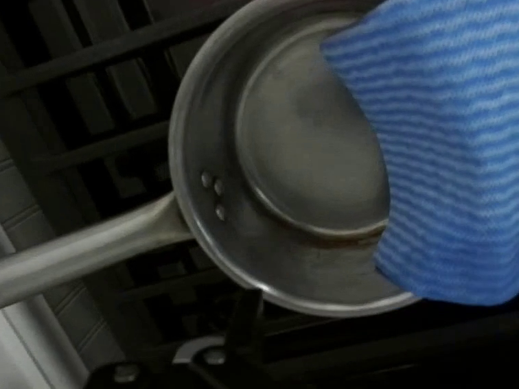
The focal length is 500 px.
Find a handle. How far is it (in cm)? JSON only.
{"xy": [44, 263], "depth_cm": 24.8}
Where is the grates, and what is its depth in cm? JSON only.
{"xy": [102, 145], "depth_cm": 31.1}
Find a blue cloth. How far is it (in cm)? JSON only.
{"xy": [459, 158], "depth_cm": 20.5}
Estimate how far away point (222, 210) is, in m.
0.266
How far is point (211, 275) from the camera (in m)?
0.341
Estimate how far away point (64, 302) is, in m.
0.406
